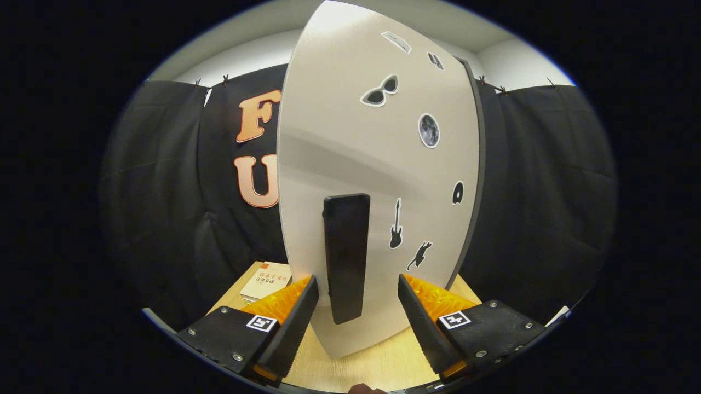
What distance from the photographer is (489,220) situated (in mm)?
781

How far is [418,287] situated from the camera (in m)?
0.119

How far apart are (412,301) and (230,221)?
1033mm

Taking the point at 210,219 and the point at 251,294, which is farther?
the point at 210,219

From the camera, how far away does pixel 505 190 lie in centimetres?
72.5

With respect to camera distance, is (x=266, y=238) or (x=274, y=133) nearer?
(x=274, y=133)

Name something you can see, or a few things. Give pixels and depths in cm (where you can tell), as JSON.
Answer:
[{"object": "book", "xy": [266, 282], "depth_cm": 55.0}, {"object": "shoe cabinet door", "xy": [378, 164]}, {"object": "black vertical handle", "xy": [346, 257]}, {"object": "light wooden table", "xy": [378, 361]}]

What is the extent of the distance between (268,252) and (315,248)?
0.909 metres

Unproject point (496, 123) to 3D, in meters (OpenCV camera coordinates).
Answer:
(0.762, -0.501, 0.640)

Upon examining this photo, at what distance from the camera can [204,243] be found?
0.718m

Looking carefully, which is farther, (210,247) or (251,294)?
(210,247)

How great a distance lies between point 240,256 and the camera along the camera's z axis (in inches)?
34.83

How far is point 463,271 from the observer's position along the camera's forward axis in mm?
877

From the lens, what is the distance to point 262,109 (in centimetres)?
67.2

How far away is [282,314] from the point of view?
84 mm

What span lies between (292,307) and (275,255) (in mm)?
924

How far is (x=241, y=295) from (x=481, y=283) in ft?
4.417

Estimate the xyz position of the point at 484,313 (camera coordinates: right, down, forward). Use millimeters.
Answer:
(72, 70, 60)
